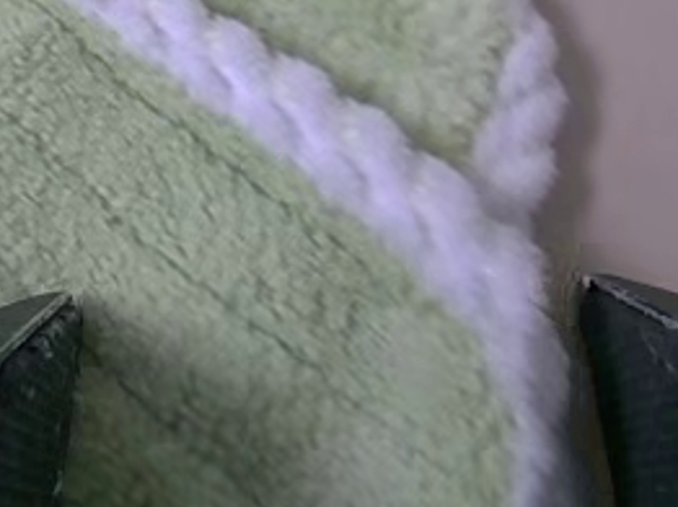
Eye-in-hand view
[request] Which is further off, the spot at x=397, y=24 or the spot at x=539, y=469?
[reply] The spot at x=397, y=24
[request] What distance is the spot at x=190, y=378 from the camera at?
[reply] ~9.5 cm
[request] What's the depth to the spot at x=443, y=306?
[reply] ~9.4 cm
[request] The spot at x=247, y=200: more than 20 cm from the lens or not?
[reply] No
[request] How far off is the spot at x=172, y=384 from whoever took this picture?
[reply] ~9.4 cm
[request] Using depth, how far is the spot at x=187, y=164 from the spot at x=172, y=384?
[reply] ~2.2 cm
